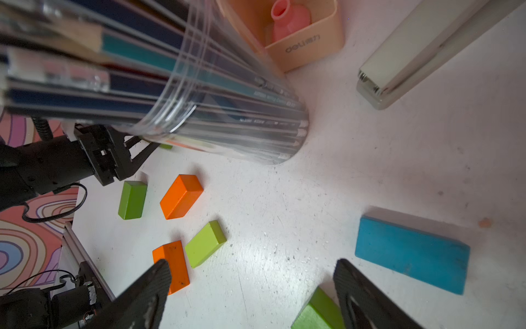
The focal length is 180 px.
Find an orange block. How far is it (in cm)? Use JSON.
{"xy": [185, 190], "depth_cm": 24.5}
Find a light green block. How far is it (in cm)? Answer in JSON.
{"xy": [207, 241], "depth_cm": 23.5}
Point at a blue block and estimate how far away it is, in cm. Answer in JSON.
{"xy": [430, 257], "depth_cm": 12.5}
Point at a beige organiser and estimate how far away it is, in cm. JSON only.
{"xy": [318, 40], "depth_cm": 16.3}
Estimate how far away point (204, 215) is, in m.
0.26
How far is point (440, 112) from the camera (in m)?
0.14
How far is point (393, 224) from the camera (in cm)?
14.1
